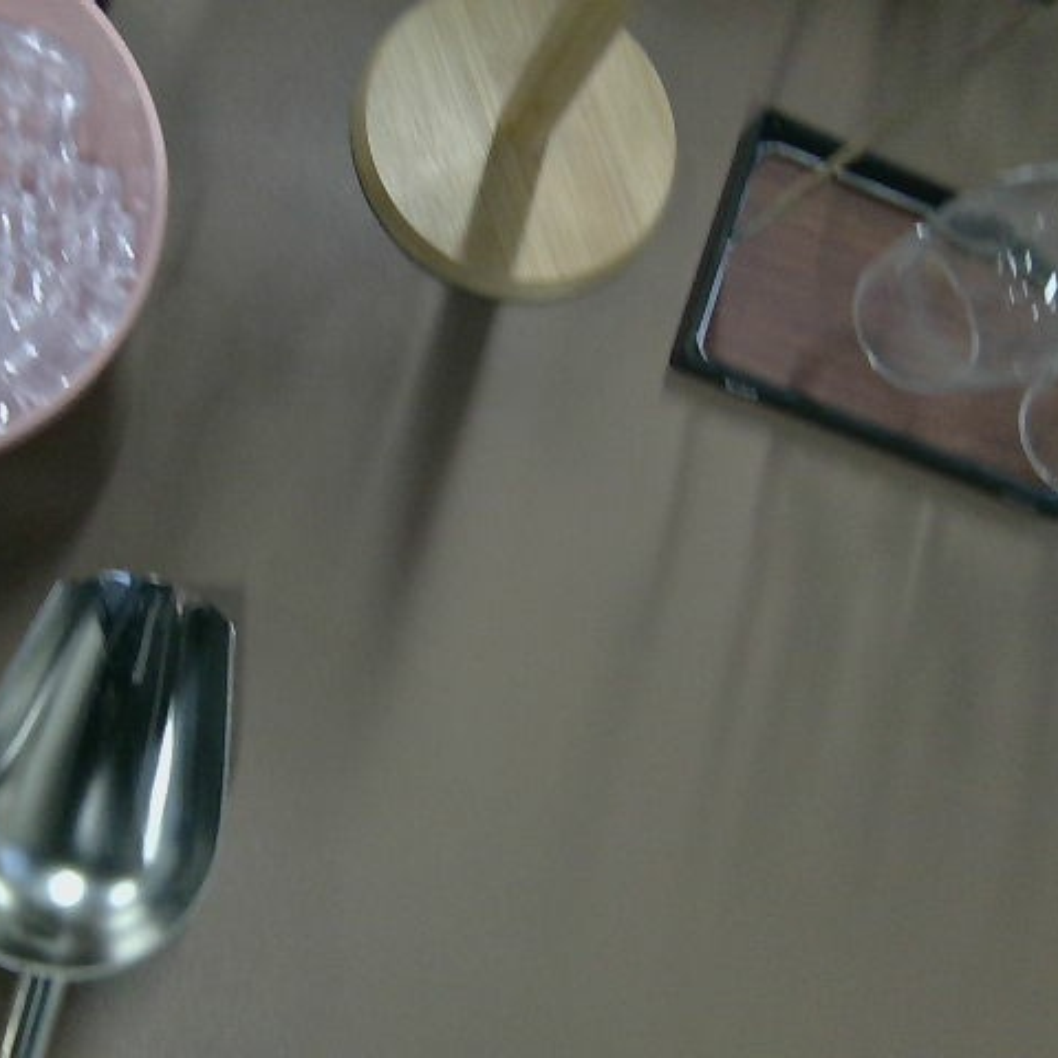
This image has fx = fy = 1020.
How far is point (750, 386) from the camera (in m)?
0.481
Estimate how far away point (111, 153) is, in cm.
37.3
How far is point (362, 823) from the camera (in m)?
0.422
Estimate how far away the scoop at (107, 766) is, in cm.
36.3
